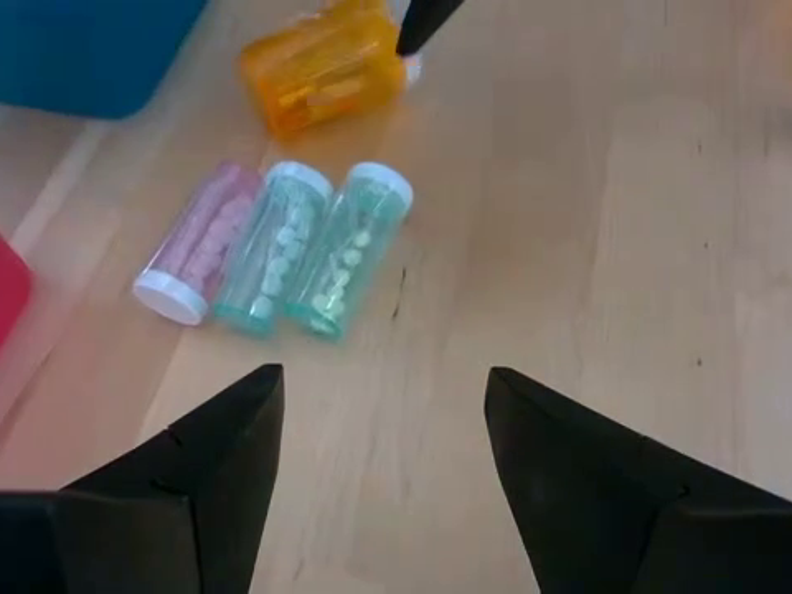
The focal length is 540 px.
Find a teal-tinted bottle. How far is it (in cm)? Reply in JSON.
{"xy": [375, 197], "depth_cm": 19.6}
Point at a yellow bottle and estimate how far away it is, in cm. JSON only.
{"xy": [324, 71], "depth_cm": 21.2}
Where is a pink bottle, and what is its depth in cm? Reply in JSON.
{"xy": [177, 282], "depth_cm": 18.6}
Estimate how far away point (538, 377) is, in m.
0.183
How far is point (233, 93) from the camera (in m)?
0.261
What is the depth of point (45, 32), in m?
0.213
